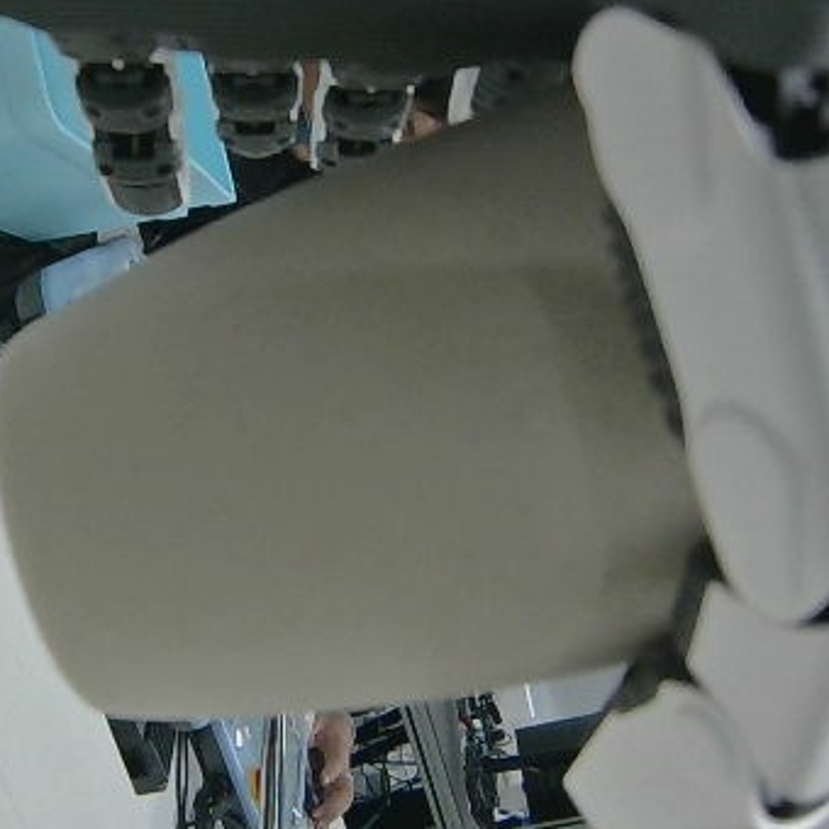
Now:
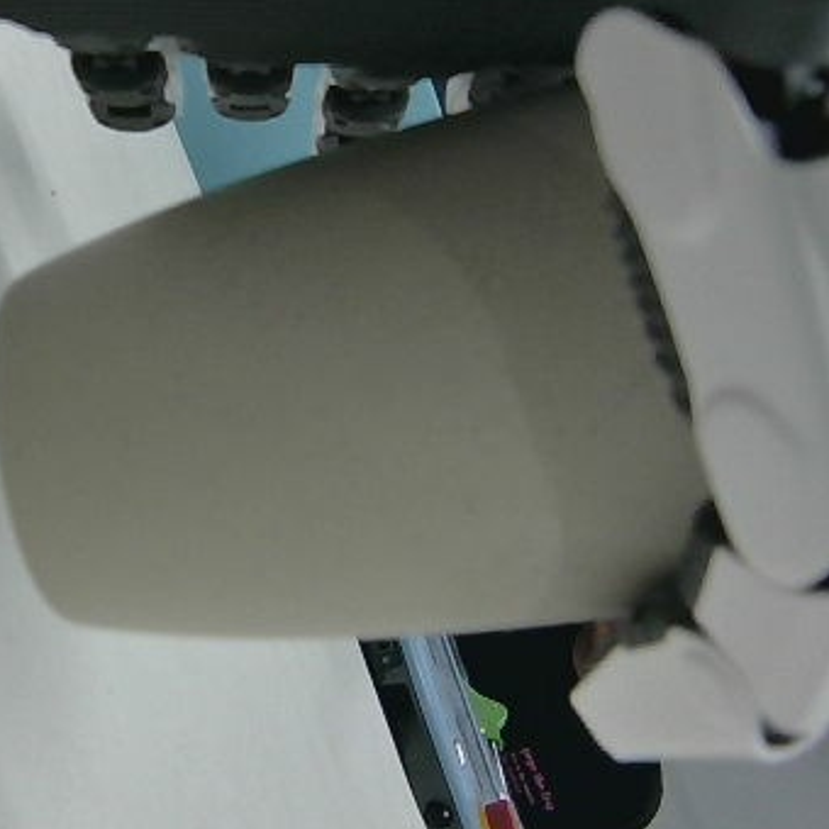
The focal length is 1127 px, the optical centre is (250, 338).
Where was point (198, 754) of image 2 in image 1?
out of view
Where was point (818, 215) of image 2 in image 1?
moved
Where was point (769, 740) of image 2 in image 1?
on the gripper
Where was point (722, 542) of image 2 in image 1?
on the gripper
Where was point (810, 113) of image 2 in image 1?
on the gripper
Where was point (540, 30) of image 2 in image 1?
on the gripper
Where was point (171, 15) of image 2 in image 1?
on the gripper
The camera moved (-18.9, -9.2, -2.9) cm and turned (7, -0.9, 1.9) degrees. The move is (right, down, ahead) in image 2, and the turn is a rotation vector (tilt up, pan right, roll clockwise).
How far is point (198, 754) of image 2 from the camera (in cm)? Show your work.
In image 1: out of view, so can't triangulate
Depth ≈ 28.5 cm
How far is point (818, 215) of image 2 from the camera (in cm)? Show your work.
In image 1: it moved, so can't triangulate
Depth ≈ 7.2 cm
